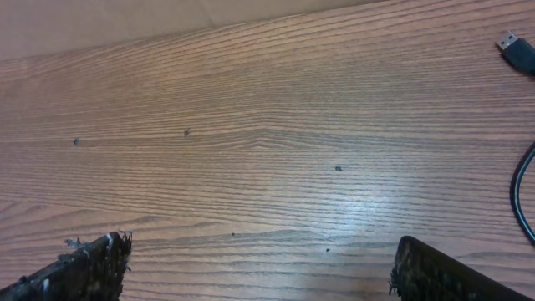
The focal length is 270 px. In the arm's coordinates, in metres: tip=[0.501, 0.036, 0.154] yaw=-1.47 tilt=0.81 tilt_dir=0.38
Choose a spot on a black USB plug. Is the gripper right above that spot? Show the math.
Black USB plug: at (517, 50)
Spot straight below the gripper: (316, 248)
Gap right in the image ≈ 0.187 m
Gap up in the image ≈ 0.167 m
Image right, in the arm's axes = (cos(yaw), sin(yaw)) = (cos(-1.47), sin(-1.47)) = (0.101, -0.995)
Image up, in the arm's axes = (-sin(yaw), cos(yaw)) = (0.995, 0.101)
Move = gap right × image right + gap up × image up = 0.187 × (0.101, -0.995) + 0.167 × (0.995, 0.101) = (0.185, -0.169) m
Target = tip + move = (0.501, 0.036) + (0.185, -0.169) = (0.686, -0.133) m
Length of the move = √(0.185² + (-0.169)²) = 0.251 m
Lined up (within 0.02 m)? 0.251 ≥ 0.02, so no
